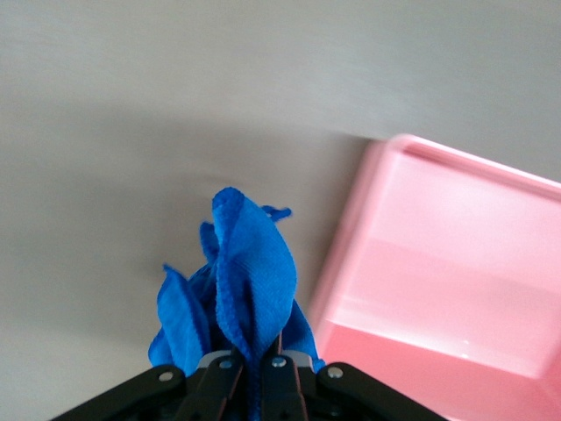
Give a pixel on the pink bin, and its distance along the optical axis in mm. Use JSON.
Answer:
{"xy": [455, 289], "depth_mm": 393}

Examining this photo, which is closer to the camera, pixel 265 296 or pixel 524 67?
pixel 265 296

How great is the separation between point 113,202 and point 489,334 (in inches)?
18.53

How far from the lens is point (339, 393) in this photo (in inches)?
3.95

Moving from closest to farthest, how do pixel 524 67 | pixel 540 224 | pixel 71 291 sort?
pixel 524 67
pixel 540 224
pixel 71 291

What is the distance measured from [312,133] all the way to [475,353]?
0.338 m

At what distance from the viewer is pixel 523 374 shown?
42.3cm

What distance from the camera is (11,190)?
37.9 centimetres

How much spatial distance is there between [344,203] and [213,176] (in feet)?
0.477

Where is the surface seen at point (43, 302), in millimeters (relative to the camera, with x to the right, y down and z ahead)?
(-297, 112, 417)

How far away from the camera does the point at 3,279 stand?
0.410 metres

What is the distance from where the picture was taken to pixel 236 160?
0.362 m

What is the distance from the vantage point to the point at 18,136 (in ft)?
1.186

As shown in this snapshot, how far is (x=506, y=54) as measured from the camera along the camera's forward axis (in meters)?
0.327

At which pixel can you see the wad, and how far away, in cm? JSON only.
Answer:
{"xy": [245, 272], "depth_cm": 16.7}

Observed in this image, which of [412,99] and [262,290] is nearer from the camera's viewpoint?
[262,290]

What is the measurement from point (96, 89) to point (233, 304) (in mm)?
305

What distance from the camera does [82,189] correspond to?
0.375 meters

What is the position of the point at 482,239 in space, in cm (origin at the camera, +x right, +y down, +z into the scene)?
(22.2, 3.0, 37.4)
